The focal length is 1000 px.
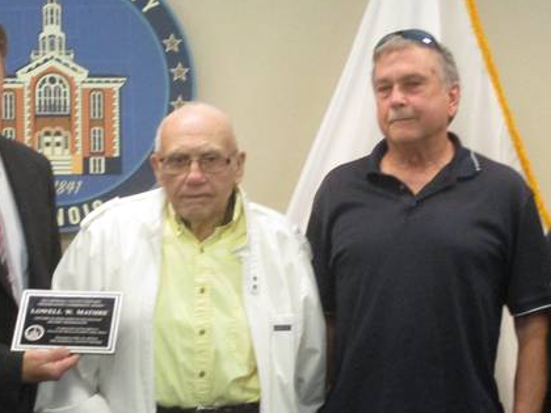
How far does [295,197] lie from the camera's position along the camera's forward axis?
101 inches

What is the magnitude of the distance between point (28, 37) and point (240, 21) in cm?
57

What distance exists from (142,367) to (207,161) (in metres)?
0.43

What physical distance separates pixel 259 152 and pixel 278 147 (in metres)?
0.06

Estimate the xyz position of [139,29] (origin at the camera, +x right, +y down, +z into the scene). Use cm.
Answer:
(-37, -47, 270)

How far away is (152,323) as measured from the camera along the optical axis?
76.6 inches

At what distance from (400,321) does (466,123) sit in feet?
2.48

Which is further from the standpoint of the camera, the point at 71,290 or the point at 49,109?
the point at 49,109

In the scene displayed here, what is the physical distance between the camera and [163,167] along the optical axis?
6.61 feet

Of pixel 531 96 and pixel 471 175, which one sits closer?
pixel 471 175

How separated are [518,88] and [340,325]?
3.48 feet

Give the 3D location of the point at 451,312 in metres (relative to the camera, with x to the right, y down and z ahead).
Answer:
(0.36, 0.21, 2.01)

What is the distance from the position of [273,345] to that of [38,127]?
1.07 m

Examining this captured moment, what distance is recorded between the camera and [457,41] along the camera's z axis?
2.60 metres

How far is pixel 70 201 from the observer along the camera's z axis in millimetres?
2676

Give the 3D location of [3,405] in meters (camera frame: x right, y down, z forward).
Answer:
(-0.54, 0.40, 1.94)

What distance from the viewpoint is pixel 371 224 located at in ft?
6.82

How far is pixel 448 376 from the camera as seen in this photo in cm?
201

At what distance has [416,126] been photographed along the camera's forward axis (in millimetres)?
2108

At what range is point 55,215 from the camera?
2.18m
